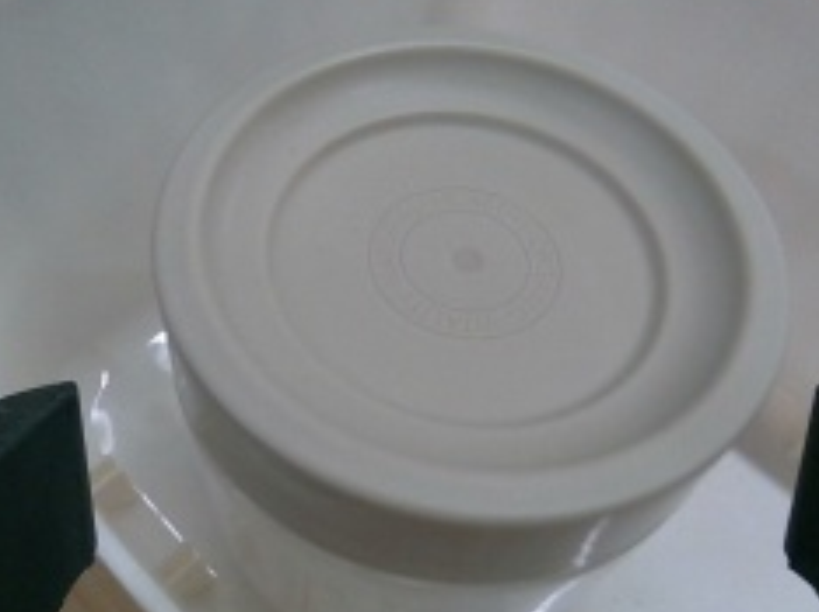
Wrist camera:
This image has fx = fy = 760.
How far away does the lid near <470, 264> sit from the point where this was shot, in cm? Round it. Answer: 10 cm.
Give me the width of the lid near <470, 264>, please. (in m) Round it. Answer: 0.07 m.
